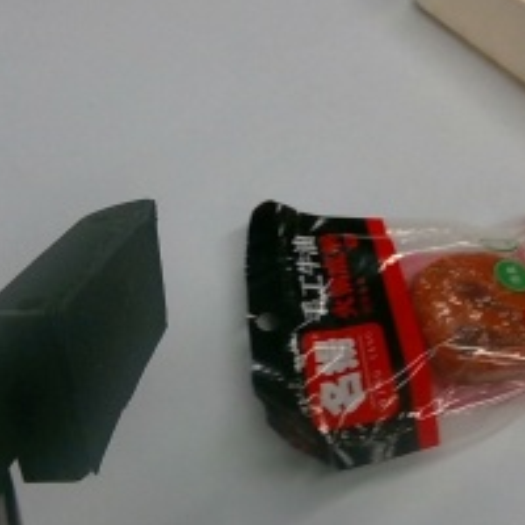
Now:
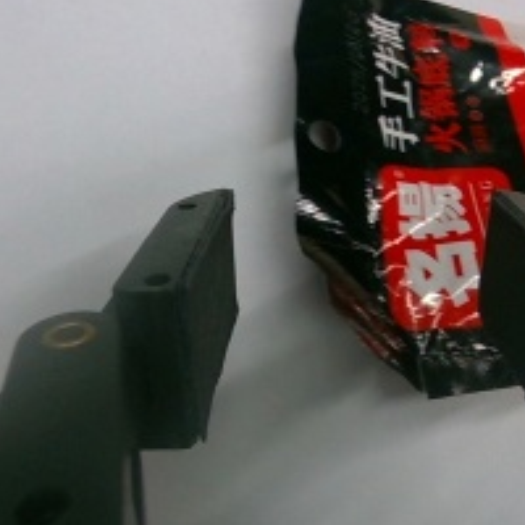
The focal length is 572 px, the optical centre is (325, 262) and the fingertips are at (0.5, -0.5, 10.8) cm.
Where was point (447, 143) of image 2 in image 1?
[345, 311]
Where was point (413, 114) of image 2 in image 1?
[324, 296]
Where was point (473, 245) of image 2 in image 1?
[359, 373]
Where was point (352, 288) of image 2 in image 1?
[287, 414]
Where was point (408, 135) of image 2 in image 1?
[320, 310]
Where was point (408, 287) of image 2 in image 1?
[322, 406]
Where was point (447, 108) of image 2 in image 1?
[345, 288]
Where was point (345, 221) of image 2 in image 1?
[281, 372]
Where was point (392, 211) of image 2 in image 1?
[312, 360]
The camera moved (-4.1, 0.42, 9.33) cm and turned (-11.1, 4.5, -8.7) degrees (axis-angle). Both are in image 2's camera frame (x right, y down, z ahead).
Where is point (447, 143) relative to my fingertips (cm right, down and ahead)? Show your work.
Match in image 1: (345, 311)
Lens distortion: small
With the camera's turn undone = (345, 311) rotated by (11.1, -4.5, 8.7) degrees = (301, 199)
Disparity in x = 301 - 447 = -146 px
Pixels from centre = 301 - 325 = -24 px
Depth = (focal length * move right - pixels from centre * move ahead) / disparity = (572 * (-4.1) - (-24) * 9.33) / (-146) = (-2345.2 - (-223.92)) / (-146) = -2121.28 / (-146) = 14.5 cm
Right of the camera = (x - centre x) * depth / focal length = (447 - 325) * 14.5 / 572 = 3.1 cm
Down from the camera = (y - centre y) * depth / focal length = (143 - 262) * 14.5 / 572 = -3.0 cm
Offset = (right, down, depth) - fingertips = (3.1, -3.0, 14.5) - (0.5, -0.5, 10.8) = (2.6, -2.5, 3.7) cm
Is that point where the fingertips would close? no
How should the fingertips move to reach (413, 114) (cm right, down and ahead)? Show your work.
Match in image 1: (324, 296)
Lens distortion: small
With the camera's turn undone = (324, 296) rotated by (11.1, -4.5, 8.7) degrees = (282, 181)
Disparity in x = 282 - 413 = -131 px
Pixels from centre = 282 - 325 = -43 px
Depth = (focal length * move right - pixels from centre * move ahead) / disparity = (572 * (-4.1) - (-43) * 9.33) / (-131) = (-2345.2 - (-401.19)) / (-131) = -1944.01 / (-131) = 14.8 cm
Right of the camera = (x - centre x) * depth / focal length = (413 - 325) * 14.8 / 572 = 2.3 cm
Down from the camera = (y - centre y) * depth / focal length = (114 - 262) * 14.8 / 572 = -3.8 cm
Offset = (right, down, depth) - fingertips = (2.3, -3.8, 14.8) - (0.5, -0.5, 10.8) = (1.8, -3.3, 4.0) cm
Is that point where the fingertips would close? no
